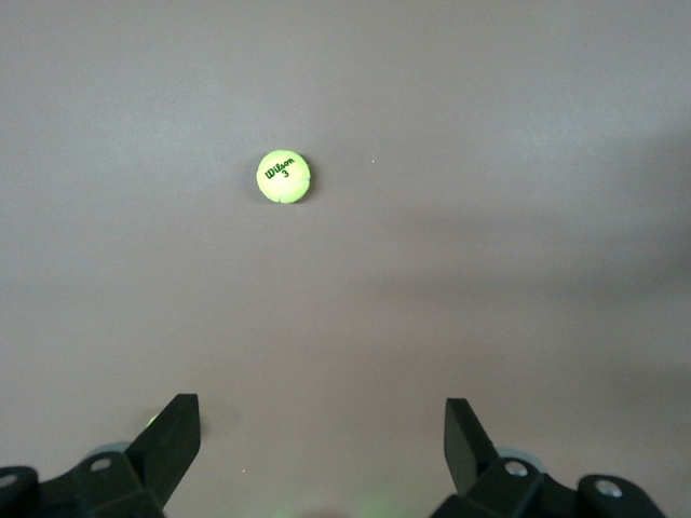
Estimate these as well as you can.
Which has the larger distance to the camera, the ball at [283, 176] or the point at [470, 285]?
point at [470, 285]
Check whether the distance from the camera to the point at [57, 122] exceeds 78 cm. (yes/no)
no
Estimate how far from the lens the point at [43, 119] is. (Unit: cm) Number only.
55.9
